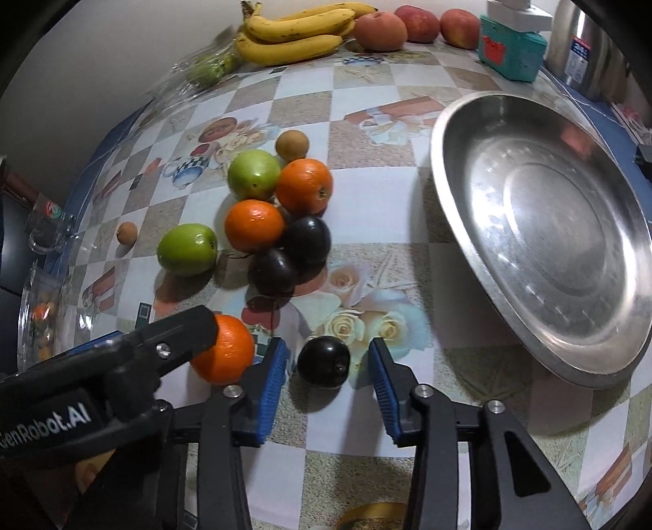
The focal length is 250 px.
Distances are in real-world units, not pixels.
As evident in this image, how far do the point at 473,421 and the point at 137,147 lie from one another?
50.0 centimetres

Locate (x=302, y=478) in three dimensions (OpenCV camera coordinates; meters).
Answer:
(-0.013, 0.116, 0.113)

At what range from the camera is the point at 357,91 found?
0.200 meters

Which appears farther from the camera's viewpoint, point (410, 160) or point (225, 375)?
point (410, 160)

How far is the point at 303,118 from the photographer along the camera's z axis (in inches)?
7.90

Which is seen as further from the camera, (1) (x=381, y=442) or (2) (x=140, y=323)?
(2) (x=140, y=323)

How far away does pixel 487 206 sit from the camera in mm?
137

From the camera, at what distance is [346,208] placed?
0.526 ft

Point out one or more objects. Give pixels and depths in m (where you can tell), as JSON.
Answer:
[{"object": "dark plum", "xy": [323, 361], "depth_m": 0.115}, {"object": "steel tray", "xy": [457, 192]}]

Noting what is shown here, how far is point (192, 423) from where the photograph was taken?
0.062 meters

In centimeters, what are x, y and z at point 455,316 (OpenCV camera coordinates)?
(7.3, 2.0, 12.5)

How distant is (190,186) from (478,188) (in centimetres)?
25.0

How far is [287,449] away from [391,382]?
8.7cm

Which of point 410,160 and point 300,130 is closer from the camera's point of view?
point 410,160

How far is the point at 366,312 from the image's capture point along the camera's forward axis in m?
0.138

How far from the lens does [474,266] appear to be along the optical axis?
0.325ft

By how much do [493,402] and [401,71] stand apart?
313 mm

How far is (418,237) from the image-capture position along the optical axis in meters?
0.144
